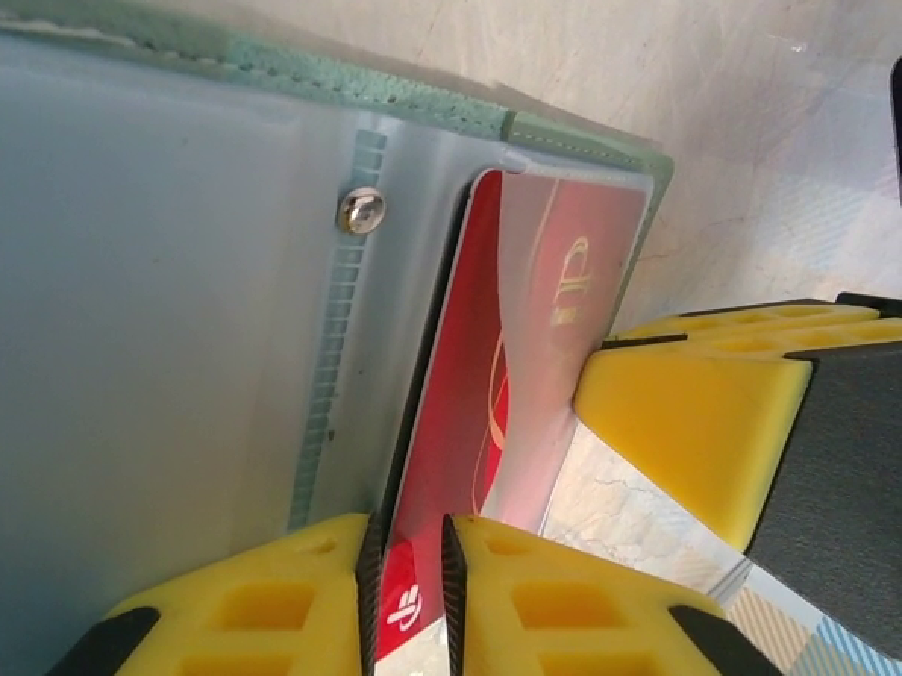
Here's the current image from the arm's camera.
> Of left or right, which half of the picture contains the part of the card holder at (313, 75)?
left
> If you stood in front of the camera looking at it, would the card holder at (313, 75) be on your left?
no
